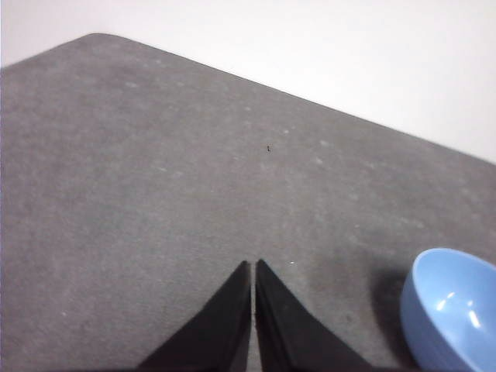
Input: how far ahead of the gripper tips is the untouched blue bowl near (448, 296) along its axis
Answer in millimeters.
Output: Still 150 mm.
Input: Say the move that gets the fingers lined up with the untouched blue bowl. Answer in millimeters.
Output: The move is 168 mm right and 126 mm down.
